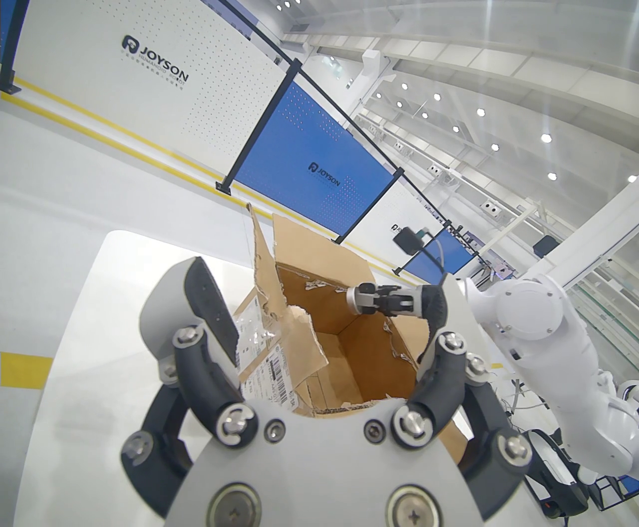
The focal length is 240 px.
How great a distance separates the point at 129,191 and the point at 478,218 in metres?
8.02

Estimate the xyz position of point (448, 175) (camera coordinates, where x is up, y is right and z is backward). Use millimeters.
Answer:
(2758, 3831, -7374)

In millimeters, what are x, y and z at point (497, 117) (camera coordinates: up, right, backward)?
(4191, 4885, -6449)

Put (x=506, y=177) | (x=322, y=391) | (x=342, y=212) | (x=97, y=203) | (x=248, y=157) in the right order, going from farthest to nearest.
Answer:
(x=506, y=177), (x=342, y=212), (x=248, y=157), (x=97, y=203), (x=322, y=391)

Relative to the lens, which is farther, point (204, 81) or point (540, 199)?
point (540, 199)

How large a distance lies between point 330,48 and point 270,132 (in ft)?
29.49

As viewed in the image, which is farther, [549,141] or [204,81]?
[549,141]

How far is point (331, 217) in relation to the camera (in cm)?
270.2

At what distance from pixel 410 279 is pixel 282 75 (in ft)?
10.79

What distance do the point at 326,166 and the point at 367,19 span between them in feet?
28.54

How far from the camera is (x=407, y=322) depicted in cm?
55.7

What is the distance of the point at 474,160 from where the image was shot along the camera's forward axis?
7.47 m

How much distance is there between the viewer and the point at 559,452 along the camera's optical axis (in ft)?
6.33

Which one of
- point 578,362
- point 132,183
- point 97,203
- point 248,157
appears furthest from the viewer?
point 248,157

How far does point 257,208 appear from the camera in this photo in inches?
89.90

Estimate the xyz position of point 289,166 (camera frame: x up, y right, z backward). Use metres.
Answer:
(0.896, -0.332, -2.173)

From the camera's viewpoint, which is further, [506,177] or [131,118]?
[506,177]

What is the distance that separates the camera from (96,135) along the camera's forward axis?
57.29 inches

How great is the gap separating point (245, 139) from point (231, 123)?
15.1 cm

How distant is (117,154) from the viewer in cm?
150.0

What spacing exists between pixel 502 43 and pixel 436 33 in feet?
5.91

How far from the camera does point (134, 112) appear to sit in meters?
1.60

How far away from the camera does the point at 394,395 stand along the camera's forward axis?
18.72 inches
